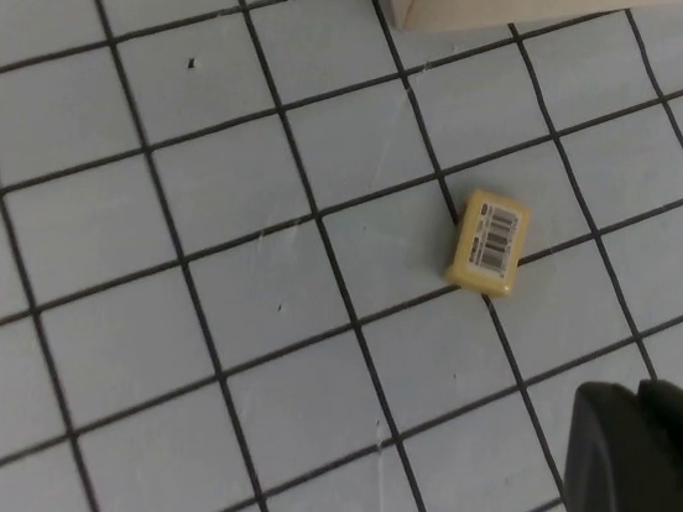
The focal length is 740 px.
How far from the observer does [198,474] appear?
0.245 m

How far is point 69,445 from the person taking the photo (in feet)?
0.788

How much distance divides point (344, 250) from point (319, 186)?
2.5 centimetres

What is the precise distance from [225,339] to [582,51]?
182 millimetres

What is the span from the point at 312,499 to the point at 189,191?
0.372 feet

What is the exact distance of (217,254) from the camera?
0.260 m

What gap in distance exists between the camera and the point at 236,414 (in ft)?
0.823

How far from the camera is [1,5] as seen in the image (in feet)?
0.867

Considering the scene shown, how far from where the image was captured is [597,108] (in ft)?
0.980

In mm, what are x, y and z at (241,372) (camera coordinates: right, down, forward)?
(-34, 40, 254)

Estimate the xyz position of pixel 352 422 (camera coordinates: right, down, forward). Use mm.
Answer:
(4, 57, 257)

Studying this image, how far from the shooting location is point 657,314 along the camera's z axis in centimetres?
28.6

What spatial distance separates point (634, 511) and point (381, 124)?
0.716 feet

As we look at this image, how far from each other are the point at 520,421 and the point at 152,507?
0.422 feet

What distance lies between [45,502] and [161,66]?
6.00 inches

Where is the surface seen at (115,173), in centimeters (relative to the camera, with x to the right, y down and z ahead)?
(-7.8, -2.9, 25.9)

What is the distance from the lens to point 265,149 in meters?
0.271

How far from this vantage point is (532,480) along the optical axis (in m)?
0.265
